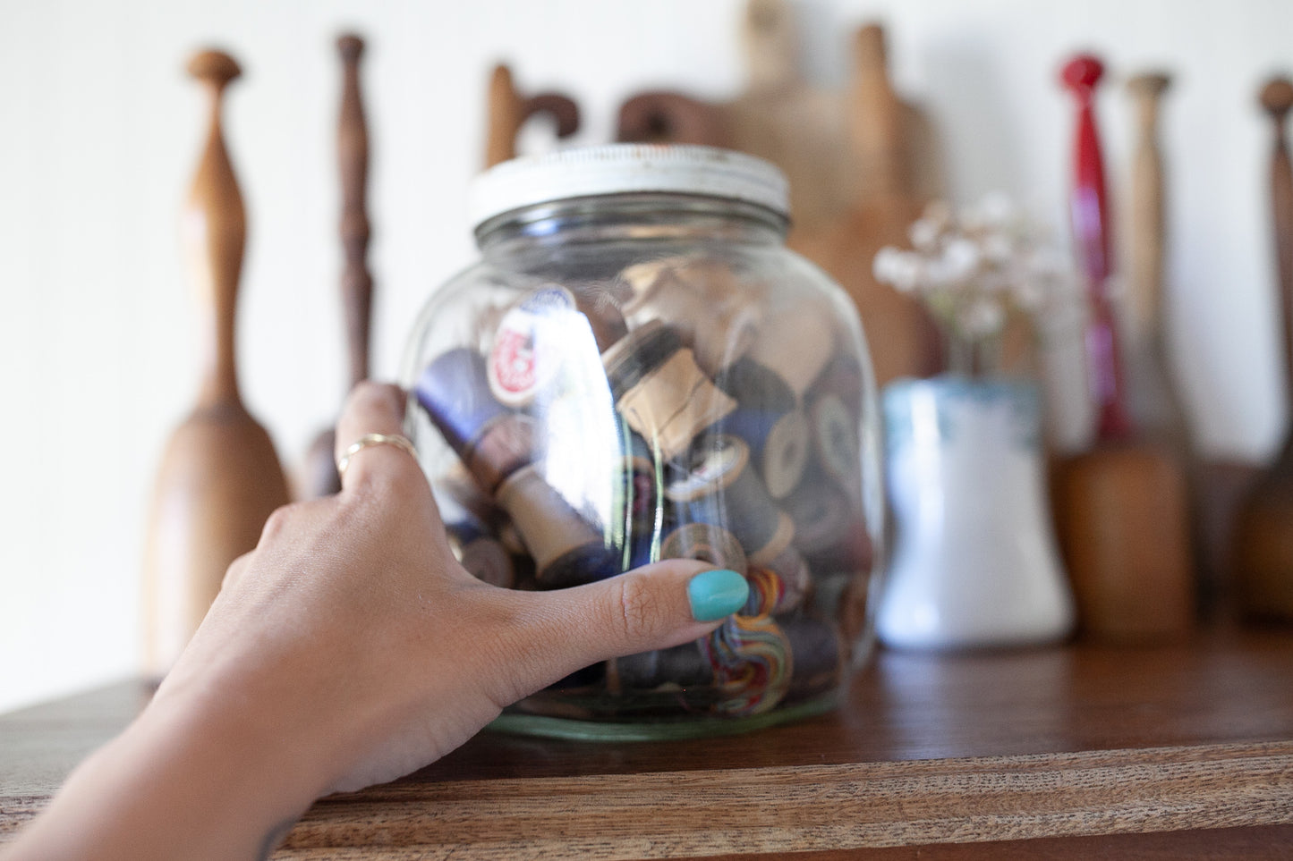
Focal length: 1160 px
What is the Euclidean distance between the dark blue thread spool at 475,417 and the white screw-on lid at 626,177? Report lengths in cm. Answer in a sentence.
Going straight from the dark blue thread spool at 475,417 to the white screw-on lid at 626,177 covers 8.6 centimeters.
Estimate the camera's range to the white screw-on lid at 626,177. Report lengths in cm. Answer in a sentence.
Measured from the camera, the white screw-on lid at 626,177 is 35.0 centimeters away.
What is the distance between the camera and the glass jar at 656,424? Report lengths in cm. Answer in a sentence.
In this image, the depth of the glass jar at 656,424 is roughly 32.3 centimeters.
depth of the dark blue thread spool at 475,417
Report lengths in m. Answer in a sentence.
Relative to the camera, the dark blue thread spool at 475,417 sits at a depth of 0.346 meters.
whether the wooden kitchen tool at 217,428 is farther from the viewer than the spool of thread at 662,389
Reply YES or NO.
YES
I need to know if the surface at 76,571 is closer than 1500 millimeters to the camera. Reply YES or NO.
YES
